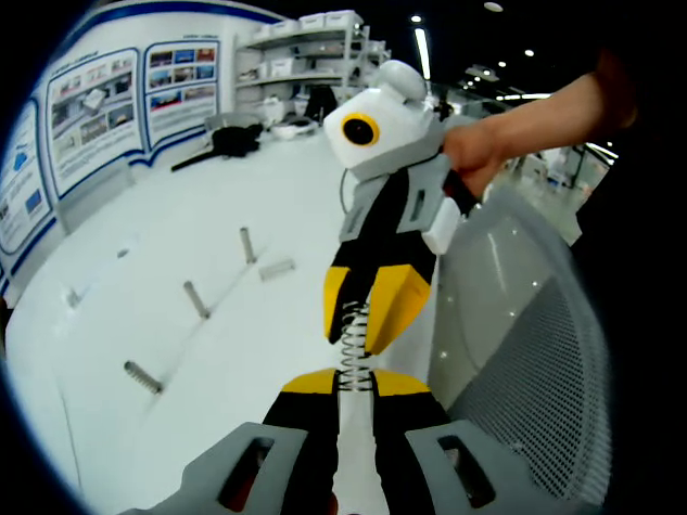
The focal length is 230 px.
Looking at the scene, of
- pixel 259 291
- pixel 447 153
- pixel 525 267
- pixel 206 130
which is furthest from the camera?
pixel 206 130

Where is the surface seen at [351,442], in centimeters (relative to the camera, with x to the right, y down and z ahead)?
(0.6, 16.5, 15.6)

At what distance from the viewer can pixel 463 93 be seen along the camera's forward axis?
439.3 cm

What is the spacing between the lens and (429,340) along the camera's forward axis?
24.3 centimetres

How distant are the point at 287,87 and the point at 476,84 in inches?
201.06

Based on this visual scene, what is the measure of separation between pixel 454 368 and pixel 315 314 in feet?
0.583

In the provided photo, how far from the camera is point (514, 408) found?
0.407 ft

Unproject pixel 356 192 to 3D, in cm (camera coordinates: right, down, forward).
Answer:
(1.1, -5.5, 19.1)

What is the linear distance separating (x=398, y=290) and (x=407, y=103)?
12.5 centimetres

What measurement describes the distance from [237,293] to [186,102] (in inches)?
97.94

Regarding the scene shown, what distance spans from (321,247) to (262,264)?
9.8cm

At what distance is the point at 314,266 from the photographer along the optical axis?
13.10 inches

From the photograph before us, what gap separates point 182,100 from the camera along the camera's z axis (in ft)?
4.768

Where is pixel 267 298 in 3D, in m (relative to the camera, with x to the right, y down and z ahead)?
(-0.098, 0.052, 0.281)

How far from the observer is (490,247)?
282mm

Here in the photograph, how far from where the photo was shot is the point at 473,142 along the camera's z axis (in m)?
0.154

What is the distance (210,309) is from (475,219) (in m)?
0.413

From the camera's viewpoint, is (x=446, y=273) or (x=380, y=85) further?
(x=446, y=273)

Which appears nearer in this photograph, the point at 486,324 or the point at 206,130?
the point at 486,324

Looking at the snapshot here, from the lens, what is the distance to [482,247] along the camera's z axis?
29.5cm

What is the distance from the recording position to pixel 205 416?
0.155 metres

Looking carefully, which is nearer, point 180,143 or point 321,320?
point 321,320

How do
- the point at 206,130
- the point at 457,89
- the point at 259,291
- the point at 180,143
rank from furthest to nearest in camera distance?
the point at 457,89, the point at 206,130, the point at 180,143, the point at 259,291
